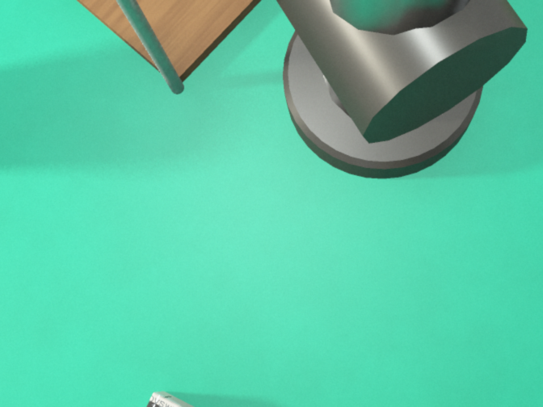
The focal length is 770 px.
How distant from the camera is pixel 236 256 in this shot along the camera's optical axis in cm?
54.1

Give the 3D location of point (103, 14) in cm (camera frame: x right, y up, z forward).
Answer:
(-12.5, 14.1, 57.8)

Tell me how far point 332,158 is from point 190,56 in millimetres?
133

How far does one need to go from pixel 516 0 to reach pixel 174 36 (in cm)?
25.2

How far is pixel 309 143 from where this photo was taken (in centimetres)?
53.3

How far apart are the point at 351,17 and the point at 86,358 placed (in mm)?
301

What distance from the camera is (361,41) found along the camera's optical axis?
0.390 meters

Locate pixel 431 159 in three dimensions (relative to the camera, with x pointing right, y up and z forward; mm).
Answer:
(108, 30, 519)

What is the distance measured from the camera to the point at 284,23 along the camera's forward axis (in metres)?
0.576

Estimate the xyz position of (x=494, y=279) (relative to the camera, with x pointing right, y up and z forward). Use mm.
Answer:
(151, -51, 521)

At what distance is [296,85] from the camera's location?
0.527 metres

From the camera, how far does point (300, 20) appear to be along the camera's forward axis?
1.389 ft

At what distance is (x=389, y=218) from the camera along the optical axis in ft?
1.761

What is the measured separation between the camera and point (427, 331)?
518 mm

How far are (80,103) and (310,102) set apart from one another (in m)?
0.177

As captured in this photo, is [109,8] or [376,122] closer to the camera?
[376,122]

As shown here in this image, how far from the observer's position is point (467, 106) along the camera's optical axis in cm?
51.3

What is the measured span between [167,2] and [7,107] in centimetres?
14.4

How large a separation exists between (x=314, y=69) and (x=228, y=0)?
0.312 ft
